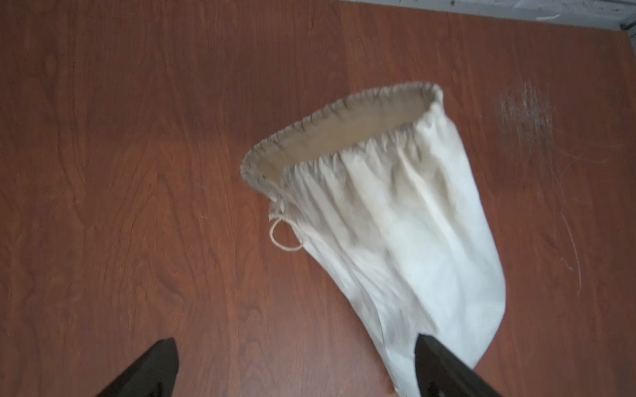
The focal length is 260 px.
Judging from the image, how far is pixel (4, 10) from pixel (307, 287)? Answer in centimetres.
46.5 cm

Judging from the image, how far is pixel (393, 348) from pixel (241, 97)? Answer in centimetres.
31.9 cm

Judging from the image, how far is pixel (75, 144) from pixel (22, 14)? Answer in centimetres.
16.0 cm

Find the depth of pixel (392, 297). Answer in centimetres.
21.0 cm

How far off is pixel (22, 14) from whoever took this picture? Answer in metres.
0.276 m

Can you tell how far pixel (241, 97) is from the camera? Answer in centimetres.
33.1 cm

